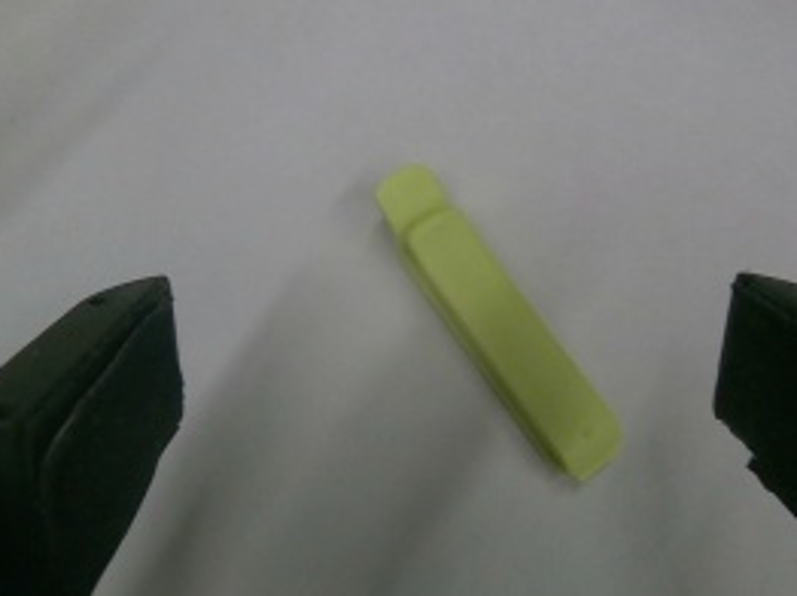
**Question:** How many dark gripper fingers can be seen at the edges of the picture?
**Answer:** Two dark gripper fingers can be seen.

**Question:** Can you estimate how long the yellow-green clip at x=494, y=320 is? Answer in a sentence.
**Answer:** Measured end to end, the yellow-green clip at x=494, y=320 is approximately 69 millimeters.

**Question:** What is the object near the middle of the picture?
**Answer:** It is a long, narrow yellow-green object that looks like a plastic bag clip.

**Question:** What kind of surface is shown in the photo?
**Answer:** It is a plain, whitish-grey surface that looks like cloth with soft folds.

